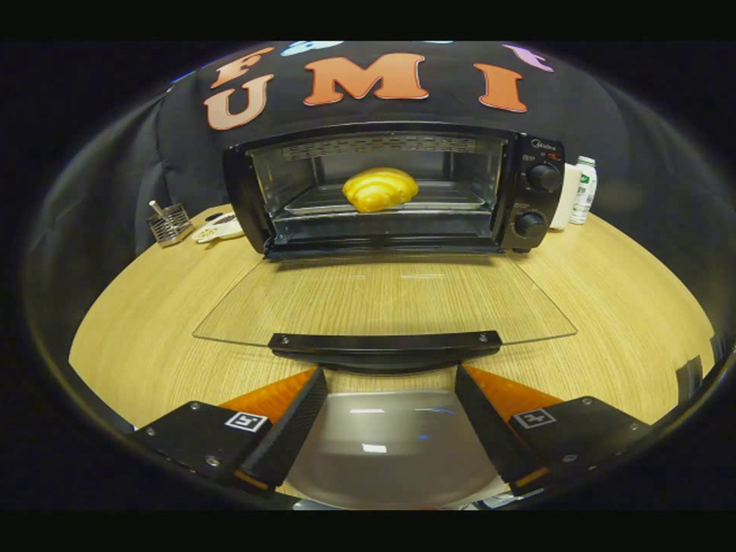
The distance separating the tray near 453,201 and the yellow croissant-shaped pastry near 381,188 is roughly 4.3 inches.
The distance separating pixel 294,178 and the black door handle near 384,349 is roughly 12.9 inches.
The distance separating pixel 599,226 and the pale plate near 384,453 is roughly 26.7 inches.
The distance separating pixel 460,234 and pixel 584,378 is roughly 9.4 inches.
